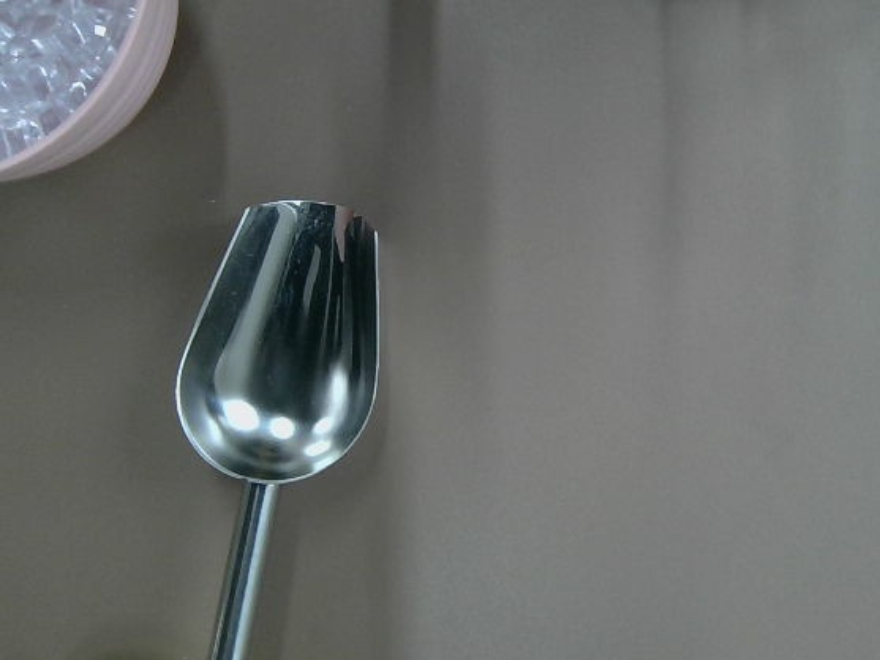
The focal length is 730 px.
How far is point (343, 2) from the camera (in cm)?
39.3
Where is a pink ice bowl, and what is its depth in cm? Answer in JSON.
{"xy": [79, 59], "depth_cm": 34.6}
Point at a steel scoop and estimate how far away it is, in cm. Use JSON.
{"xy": [285, 356], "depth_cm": 36.8}
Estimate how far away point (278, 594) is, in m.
0.405
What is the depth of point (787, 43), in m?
0.396
